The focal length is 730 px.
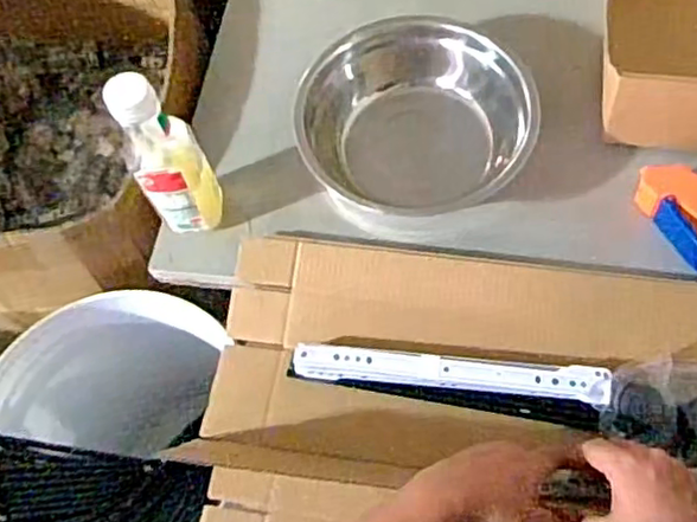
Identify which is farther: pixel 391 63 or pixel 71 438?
pixel 71 438

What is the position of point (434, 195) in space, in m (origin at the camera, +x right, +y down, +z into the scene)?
(0.098, -0.074, 0.822)

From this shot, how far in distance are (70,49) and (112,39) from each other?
6.0 centimetres

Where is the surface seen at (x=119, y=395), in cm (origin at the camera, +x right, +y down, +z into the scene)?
(-28.4, 16.8, 93.2)

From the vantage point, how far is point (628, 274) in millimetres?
731

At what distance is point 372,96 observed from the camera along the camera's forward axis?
78.1 centimetres

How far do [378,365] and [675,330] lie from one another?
0.296 m

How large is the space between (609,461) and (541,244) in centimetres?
28.3

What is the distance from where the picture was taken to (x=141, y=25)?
109.5 centimetres

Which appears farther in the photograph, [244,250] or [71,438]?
[71,438]

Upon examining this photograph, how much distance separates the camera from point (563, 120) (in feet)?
2.612

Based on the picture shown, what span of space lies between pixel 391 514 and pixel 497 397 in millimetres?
199

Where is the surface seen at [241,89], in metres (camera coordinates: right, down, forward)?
(-0.128, -0.206, 0.882)

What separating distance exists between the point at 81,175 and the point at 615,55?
75.7 cm

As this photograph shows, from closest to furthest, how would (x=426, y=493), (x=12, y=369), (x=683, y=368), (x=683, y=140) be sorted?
(x=426, y=493), (x=683, y=368), (x=683, y=140), (x=12, y=369)

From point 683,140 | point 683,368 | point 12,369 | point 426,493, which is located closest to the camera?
point 426,493

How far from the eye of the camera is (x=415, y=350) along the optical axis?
0.732 m

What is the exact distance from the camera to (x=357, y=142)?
79.7 centimetres

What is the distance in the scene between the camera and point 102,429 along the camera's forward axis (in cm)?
93.0

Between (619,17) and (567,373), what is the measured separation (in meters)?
0.434

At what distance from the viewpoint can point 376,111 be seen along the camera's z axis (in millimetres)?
789

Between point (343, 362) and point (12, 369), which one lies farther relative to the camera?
point (12, 369)

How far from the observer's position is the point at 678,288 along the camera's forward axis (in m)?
0.711
